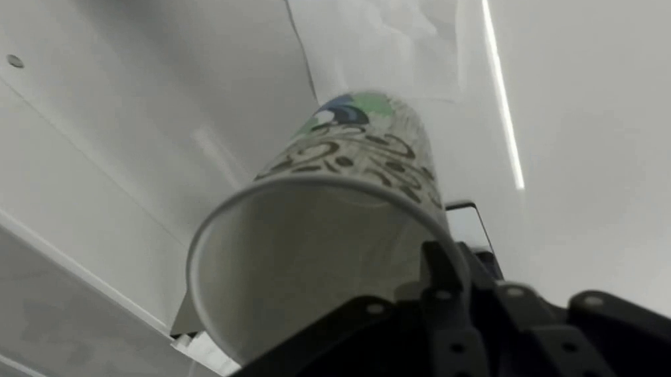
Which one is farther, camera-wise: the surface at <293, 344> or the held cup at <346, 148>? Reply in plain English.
It's the held cup at <346, 148>.
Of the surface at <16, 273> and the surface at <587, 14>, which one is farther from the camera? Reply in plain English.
That would be the surface at <16, 273>.
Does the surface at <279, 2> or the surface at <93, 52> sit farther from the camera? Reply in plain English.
The surface at <93, 52> is deeper.
